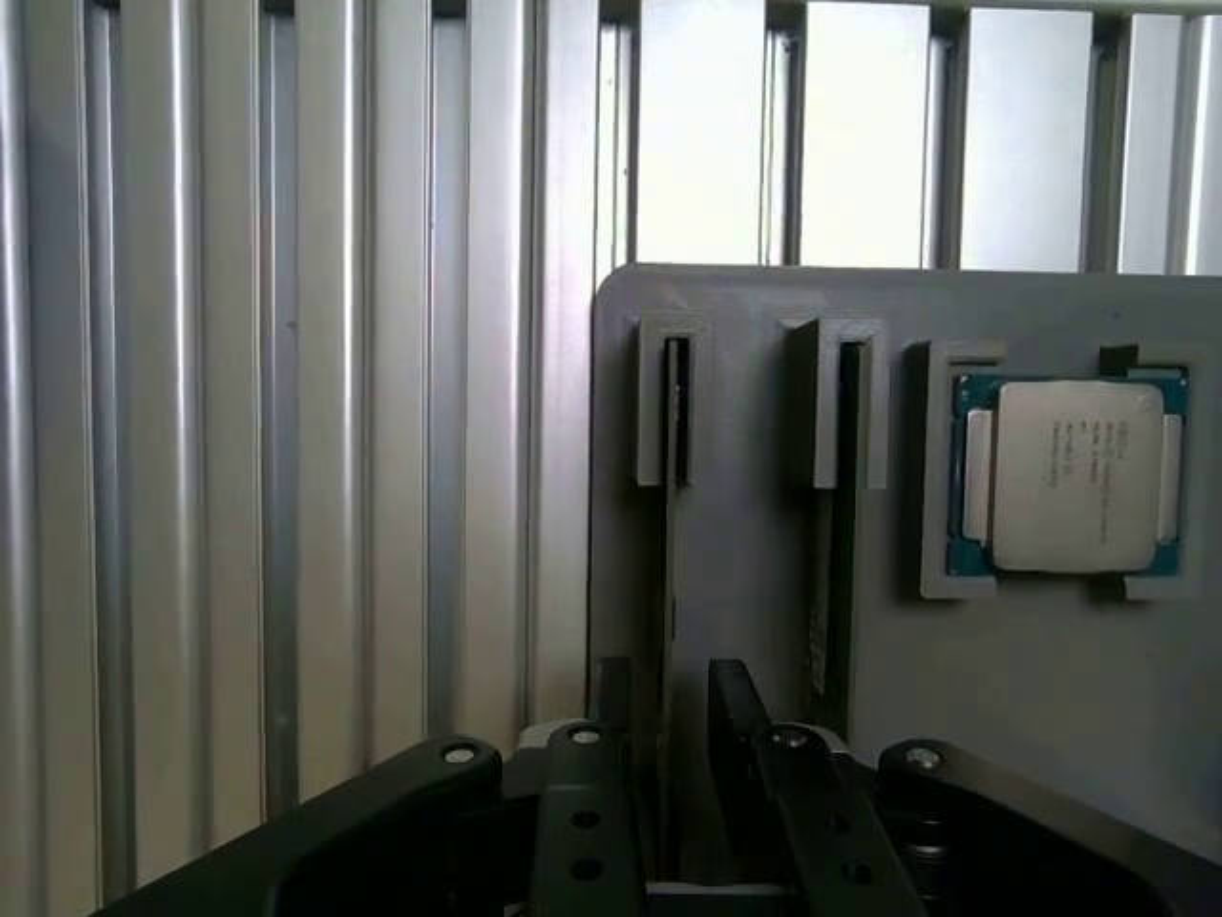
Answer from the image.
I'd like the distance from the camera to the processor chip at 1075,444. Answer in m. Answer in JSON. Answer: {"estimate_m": 0.163}
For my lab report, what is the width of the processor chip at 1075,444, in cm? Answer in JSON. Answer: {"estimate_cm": 3.7}
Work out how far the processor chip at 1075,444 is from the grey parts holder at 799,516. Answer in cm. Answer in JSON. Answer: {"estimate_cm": 6.1}
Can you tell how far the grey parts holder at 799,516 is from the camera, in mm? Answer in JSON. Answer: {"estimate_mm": 177}
